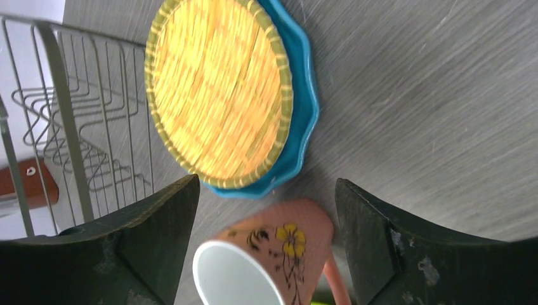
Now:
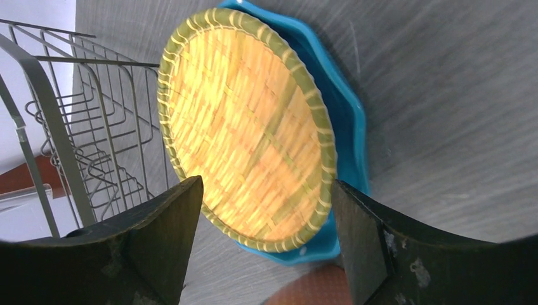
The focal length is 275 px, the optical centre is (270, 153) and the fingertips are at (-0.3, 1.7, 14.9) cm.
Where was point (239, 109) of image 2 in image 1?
[216, 65]
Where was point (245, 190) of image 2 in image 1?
[222, 138]
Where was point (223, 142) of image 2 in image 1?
[203, 99]
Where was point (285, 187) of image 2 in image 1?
[255, 123]
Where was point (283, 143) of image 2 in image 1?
[251, 84]
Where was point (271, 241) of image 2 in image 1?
[246, 174]
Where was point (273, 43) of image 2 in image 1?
out of view
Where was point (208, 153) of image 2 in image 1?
[189, 113]
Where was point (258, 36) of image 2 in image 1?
out of view
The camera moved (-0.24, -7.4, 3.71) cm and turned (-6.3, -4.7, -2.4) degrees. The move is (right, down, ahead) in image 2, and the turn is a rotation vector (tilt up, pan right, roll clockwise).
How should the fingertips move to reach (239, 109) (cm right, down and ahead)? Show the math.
In image 1: (216, 65)
Lens distortion: small
With the camera's turn undone = (216, 65) rotated by (6.3, 4.7, 2.4) degrees = (242, 30)
Shift in y = 30 − 109 = -79 px
Pixels from centre = 30 − 153 = -123 px
Depth = (focal length × move down − pixels from centre × move ahead) / shift = (275 × (-7.4) − (-123) × 3.71) / (-79) = (-2035 − (-456.33)) / (-79) = -1578.67 / (-79) = 20.0 cm
Right of the camera = (x − centre x) × depth / focal length = (239 − 270) × 20.0 / 275 = -2.3 cm
Down from the camera = (y − centre y) × depth / focal length = (109 − 153) × 20.0 / 275 = -3.2 cm
Offset = (right, down, depth) − fingertips = (-2.3, -3.2, 20.0) − (-0.3, 1.7, 14.9) = (-2.0, -4.9, 5.1) cm
If I closed now, would that point be between the fingertips? no
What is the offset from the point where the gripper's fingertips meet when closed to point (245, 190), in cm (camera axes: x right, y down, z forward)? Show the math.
In image 1: (222, 138)
Lens distortion: small
With the camera's turn undone = (222, 138) rotated by (6.3, 4.7, 2.4) degrees = (246, 106)
Shift in y = 106 − 190 = -84 px
Pixels from centre = 106 − 153 = -47 px
Depth = (focal length × move down − pixels from centre × move ahead) / shift = (275 × (-7.4) − (-47) × 3.71) / (-84) = (-2035 − (-174.37)) / (-84) = -1860.63 / (-84) = 22.2 cm
Right of the camera = (x − centre x) × depth / focal length = (245 − 270) × 22.2 / 275 = -2.0 cm
Down from the camera = (y − centre y) × depth / focal length = (190 − 153) × 22.2 / 275 = 3.0 cm
Offset = (right, down, depth) − fingertips = (-2.0, 3.0, 22.2) − (-0.3, 1.7, 14.9) = (-1.7, 1.3, 7.3) cm
If I closed now, would that point be between the fingertips? no
